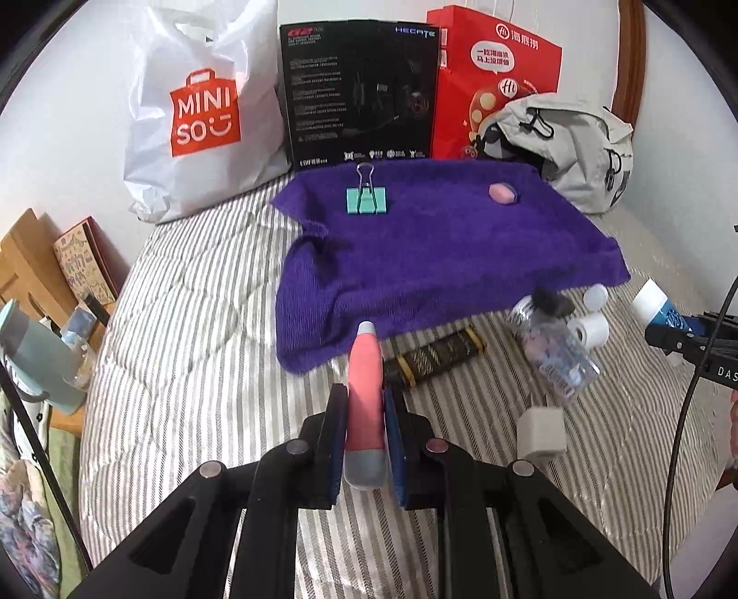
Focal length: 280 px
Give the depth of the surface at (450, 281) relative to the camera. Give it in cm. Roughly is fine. around 18 centimetres
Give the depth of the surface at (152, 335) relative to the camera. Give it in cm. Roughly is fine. around 21 centimetres
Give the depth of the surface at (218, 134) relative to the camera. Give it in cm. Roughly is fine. around 24 centimetres
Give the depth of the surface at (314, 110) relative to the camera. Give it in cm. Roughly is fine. around 30 centimetres
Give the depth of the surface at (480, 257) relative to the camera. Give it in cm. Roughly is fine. around 25 centimetres
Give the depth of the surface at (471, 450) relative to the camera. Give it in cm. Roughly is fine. around 15 centimetres
